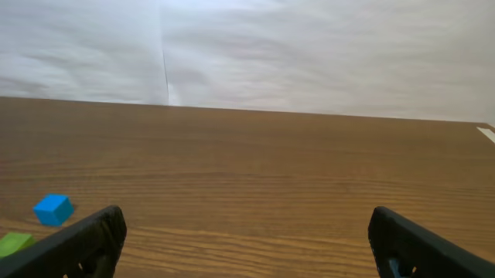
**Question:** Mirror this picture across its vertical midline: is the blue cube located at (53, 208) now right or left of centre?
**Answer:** Right.

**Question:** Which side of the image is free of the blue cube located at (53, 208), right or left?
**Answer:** Right.

